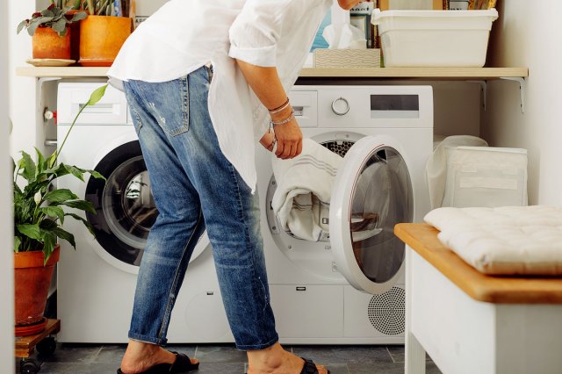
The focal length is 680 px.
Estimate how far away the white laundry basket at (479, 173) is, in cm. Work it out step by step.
Endpoints: (446, 177), (527, 177)
Real size ≈ 24.5 cm
Size in pixels = 527 - 446 = 81 px
Distance = focal length × real size / size in pixels = 680 × 24.5 / 81 = 205.7 cm
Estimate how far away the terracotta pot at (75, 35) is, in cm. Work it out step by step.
Endpoints: (74, 10), (71, 59)
Real size ≈ 16.9 cm
Size in pixels = √((74 - 71)² + (59 - 10)²) = 49 px
Distance = focal length × real size / size in pixels = 680 × 16.9 / 49 = 234.5 cm
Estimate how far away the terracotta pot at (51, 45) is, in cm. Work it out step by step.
Endpoints: (31, 43), (71, 43)
Real size ≈ 12.5 cm
Size in pixels = 71 - 31 = 40 px
Distance = focal length × real size / size in pixels = 680 × 12.5 / 40 = 212.5 cm
